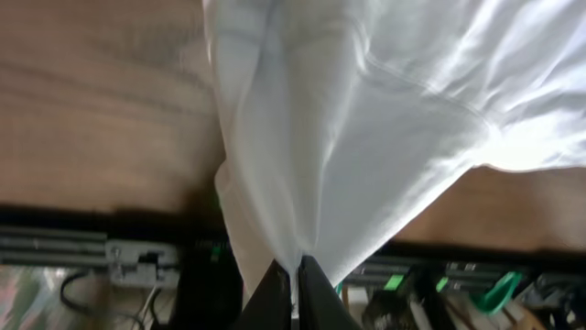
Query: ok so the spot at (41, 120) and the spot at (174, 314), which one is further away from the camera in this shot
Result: The farther one is the spot at (174, 314).
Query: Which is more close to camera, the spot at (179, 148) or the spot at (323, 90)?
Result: It looks like the spot at (323, 90) is nearer.
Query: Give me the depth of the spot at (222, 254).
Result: Approximately 289 millimeters.
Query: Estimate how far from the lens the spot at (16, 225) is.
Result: Looks like 265 millimeters.
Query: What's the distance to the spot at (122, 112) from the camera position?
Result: About 228 millimeters.
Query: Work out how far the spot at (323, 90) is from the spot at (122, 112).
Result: Roughly 155 millimeters.
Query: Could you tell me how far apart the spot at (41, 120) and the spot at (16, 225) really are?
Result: Around 112 millimeters, point to point.
